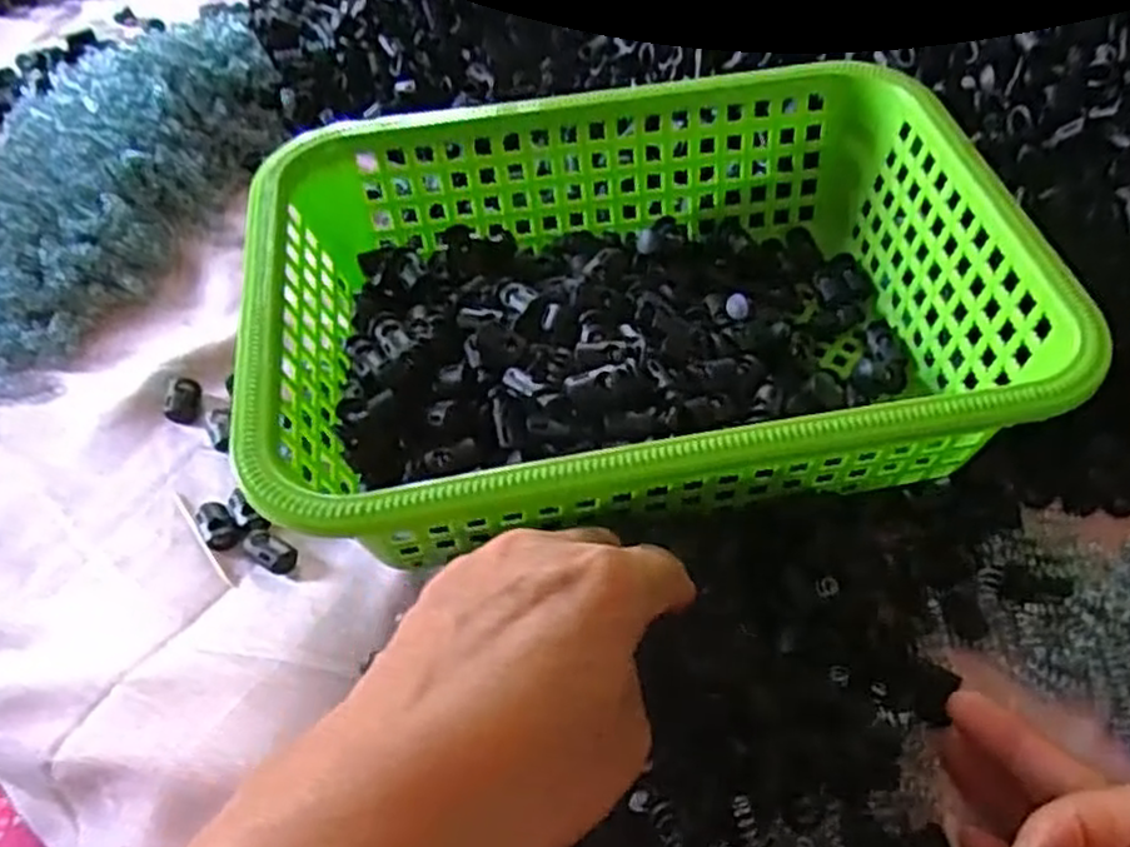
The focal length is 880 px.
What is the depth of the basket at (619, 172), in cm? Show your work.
Opposite edges: (227, 442), (1111, 331)
True size ≈ 37.0 cm
Apparent size = √((1111 − 227)² + (442 − 331)²) = 891 px
Distance from the camera = focal length × true size / apparent size = 880 × 37.0 / 891 = 36.5 cm
